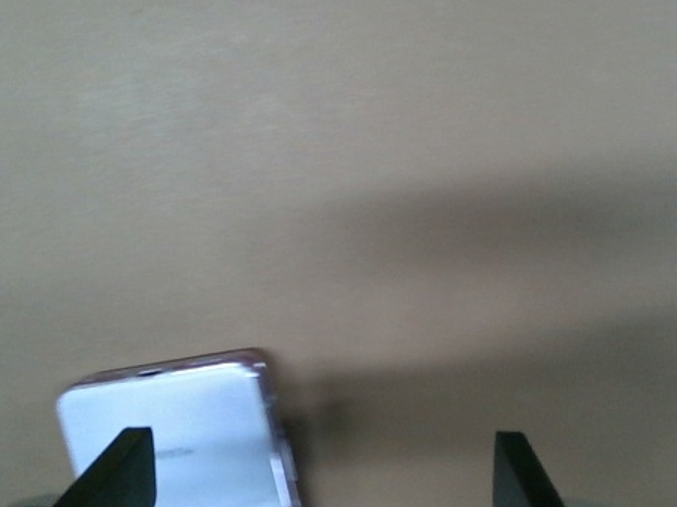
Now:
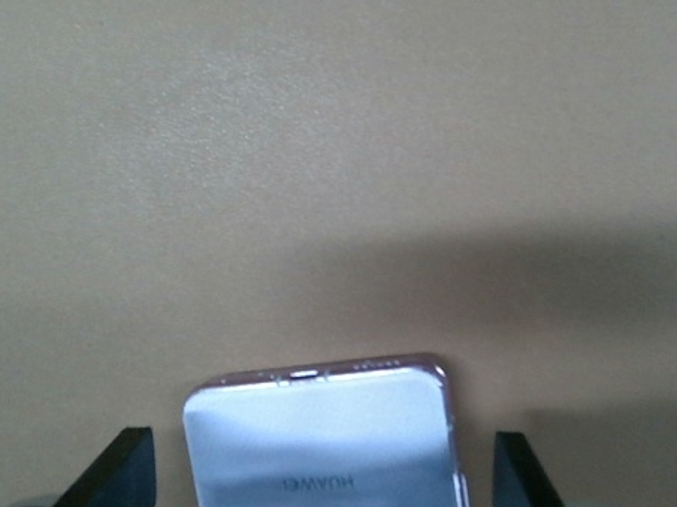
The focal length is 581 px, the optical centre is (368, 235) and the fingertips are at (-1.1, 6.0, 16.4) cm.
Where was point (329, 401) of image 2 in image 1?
[167, 393]
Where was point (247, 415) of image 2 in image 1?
[106, 405]
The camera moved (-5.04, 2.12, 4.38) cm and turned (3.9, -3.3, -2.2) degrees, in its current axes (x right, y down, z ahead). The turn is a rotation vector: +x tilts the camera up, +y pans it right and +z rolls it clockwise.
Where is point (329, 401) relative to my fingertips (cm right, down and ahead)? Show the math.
Same point in image 1: (167, 393)
Lens distortion: small
Corrected for the turn = (167, 393) rotated by (-3.9, 3.3, 2.2) degrees = (193, 426)
Shift in x = 193 - 329 = -136 px
Pixels from centre = 193 - 368 = -175 px
Depth = (focal length × move right - pixels from centre × move ahead) / shift = (581 × (-5.04) - (-175) × 4.38) / (-136) = (-2928.24 - (-766.5)) / (-136) = -2161.74 / (-136) = 15.9 cm
Right of the camera = (x - centre x) × depth / focal length = (329 - 368) × 15.9 / 581 = -1.1 cm
Down from the camera = (y - centre y) × depth / focal length = (401 - 235) × 15.9 / 581 = 4.5 cm
Offset = (right, down, depth) - fingertips = (-1.1, 4.5, 15.9) - (-1.1, 6.0, 16.4) = (0.0, -1.5, -0.5) cm
Would the fingertips close on that exact spot? maybe
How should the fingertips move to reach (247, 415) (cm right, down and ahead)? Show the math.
Same point in image 1: (106, 405)
Lens distortion: small
Corrected for the turn = (106, 405) rotated by (-3.9, 3.3, 2.2) degrees = (133, 434)
Shift in x = 133 - 247 = -114 px
Pixels from centre = 133 - 368 = -235 px
Depth = (focal length × move right - pixels from centre × move ahead) / shift = (581 × (-5.04) - (-235) × 4.38) / (-114) = (-2928.24 - (-1029.3)) / (-114) = -1898.94 / (-114) = 16.7 cm
Right of the camera = (x - centre x) × depth / focal length = (247 - 368) × 16.7 / 581 = -3.5 cm
Down from the camera = (y - centre y) × depth / focal length = (415 - 235) × 16.7 / 581 = 5.2 cm
Offset = (right, down, depth) - fingertips = (-3.5, 5.2, 16.7) - (-1.1, 6.0, 16.4) = (-2.4, -0.8, 0.3) cm
Would the fingertips close on that exact spot? maybe
